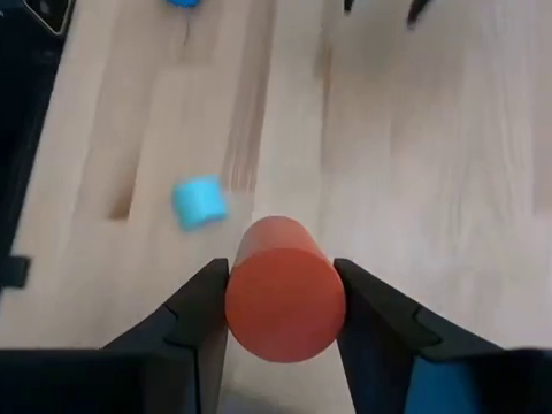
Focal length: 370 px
[request] What gripper opening do I need for the cyan block located at (200, 205) (m)? Just the number.
[reply] 0.036
[request] Distance, the cyan block located at (200, 205) to the orange cylinder located at (284, 294) (m)? Just the number.
[reply] 0.181
